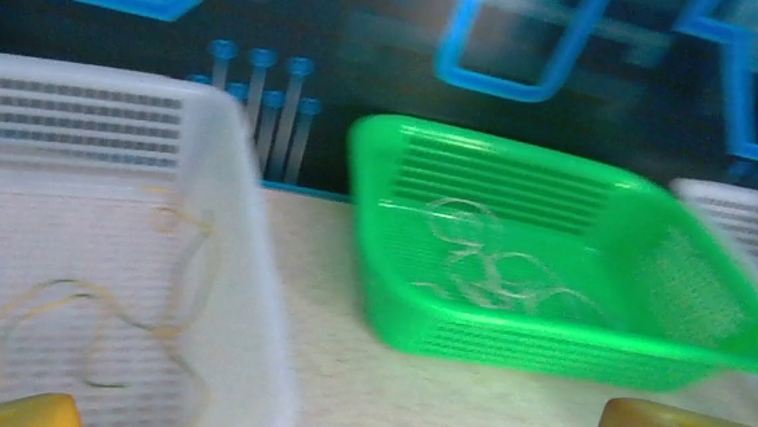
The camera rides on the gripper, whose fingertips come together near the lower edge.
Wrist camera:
* **the white basket at pixel (34, 158) L/R of the fingertips:** Left
* **the white basket at pixel (34, 158) offset from fingertips along pointing direction:** 35.6 centimeters
